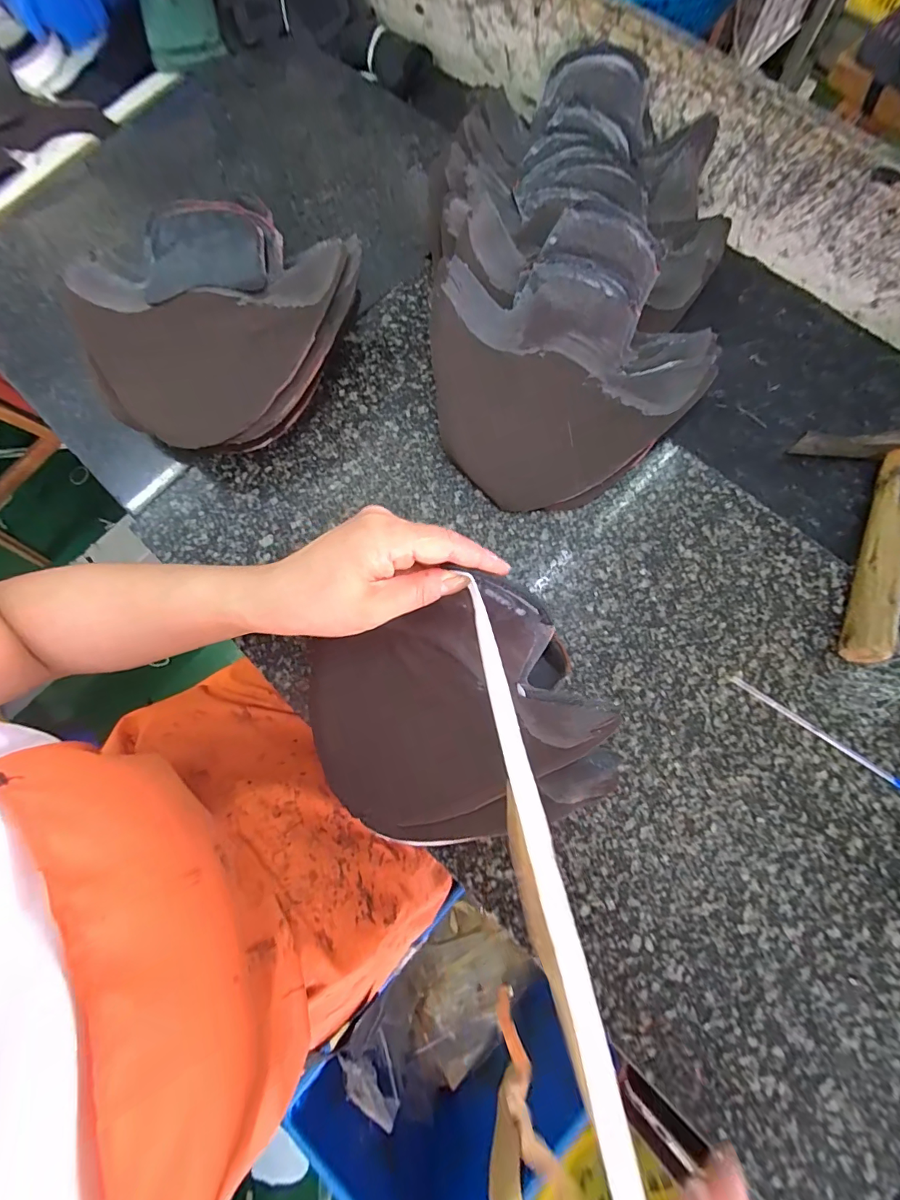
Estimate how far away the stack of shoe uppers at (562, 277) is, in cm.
35.8
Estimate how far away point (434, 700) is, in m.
0.250
